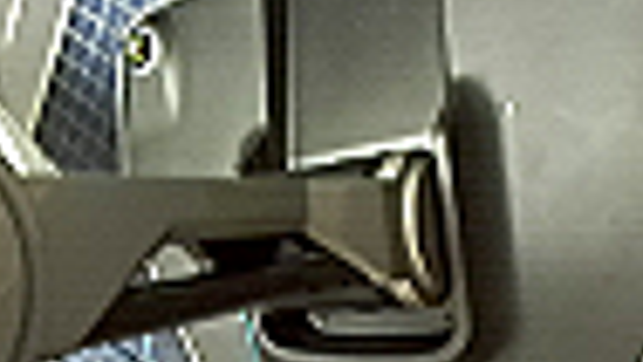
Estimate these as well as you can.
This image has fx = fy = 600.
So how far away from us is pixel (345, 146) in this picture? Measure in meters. 0.579 m
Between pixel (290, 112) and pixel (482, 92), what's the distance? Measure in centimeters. 20.8 cm
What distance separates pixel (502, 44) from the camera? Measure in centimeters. 48.7 cm
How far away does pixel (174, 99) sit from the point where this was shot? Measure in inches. 26.9 in
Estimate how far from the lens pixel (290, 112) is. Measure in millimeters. 623 mm
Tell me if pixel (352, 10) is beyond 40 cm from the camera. Yes
